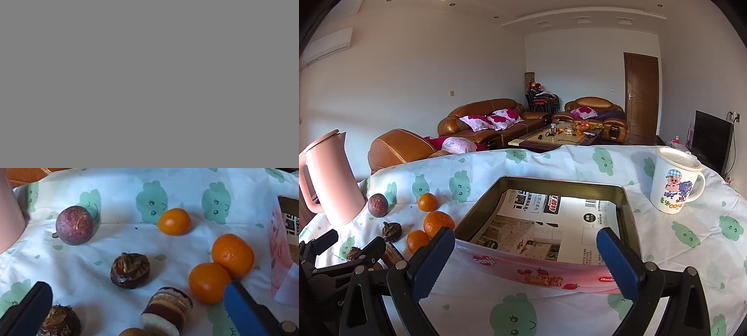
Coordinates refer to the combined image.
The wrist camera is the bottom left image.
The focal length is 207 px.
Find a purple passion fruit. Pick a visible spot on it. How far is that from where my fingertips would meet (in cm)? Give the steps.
Where the fingertips would meet: at (137, 278), depth ≈ 13.1 cm
Purple passion fruit: at (75, 225), depth ≈ 23.2 cm
Forward = object depth - fingertip depth = 23.2 - 13.1 = 10.1 cm
Right of the fingertips ≈ -7.2 cm
Down from the fingertips ≈ -3.4 cm
Straight-line distance = sqrt(forward^2 + right^2 + down^2) = sqrt(10.1^2 + (-7.2)^2 + (-3.4)^2) = 12.9 cm
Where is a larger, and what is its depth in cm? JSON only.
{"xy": [233, 255], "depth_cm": 17.6}
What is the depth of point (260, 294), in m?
0.169
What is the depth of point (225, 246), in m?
0.183
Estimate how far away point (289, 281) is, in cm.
14.1
